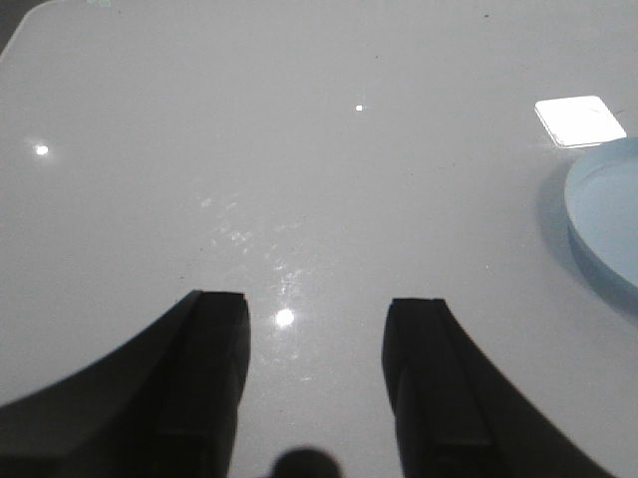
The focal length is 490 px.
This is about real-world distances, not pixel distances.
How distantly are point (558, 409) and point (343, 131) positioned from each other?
11.95 inches

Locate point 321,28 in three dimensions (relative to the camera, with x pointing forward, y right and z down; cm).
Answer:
(63.0, 0.2, -24.2)

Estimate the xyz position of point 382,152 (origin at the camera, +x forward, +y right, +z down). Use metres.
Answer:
(0.466, 0.060, -0.061)

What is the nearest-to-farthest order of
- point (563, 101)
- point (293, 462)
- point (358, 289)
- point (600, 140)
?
1. point (293, 462)
2. point (358, 289)
3. point (600, 140)
4. point (563, 101)

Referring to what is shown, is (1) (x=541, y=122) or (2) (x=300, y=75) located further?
(2) (x=300, y=75)

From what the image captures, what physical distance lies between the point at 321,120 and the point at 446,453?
453 mm

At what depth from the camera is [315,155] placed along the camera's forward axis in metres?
0.470

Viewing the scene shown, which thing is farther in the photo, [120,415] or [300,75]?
[300,75]

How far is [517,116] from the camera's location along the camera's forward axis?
0.489 m

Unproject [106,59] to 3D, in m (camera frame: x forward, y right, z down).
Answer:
(0.612, -0.265, -0.196)

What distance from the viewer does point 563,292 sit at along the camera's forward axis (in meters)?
0.355

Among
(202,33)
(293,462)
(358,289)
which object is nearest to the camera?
(293,462)

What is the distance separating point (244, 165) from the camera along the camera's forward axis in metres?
0.466

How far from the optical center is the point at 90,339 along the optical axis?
1.160 feet

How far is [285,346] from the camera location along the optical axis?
1.116 ft

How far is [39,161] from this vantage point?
488mm

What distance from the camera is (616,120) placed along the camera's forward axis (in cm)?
47.4

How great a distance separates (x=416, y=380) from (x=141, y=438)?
0.149ft

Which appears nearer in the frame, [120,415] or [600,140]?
[120,415]

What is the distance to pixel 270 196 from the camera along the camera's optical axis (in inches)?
17.18

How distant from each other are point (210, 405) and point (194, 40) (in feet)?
2.039

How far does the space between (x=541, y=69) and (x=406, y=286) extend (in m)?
0.327

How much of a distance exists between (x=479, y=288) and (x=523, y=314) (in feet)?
0.111
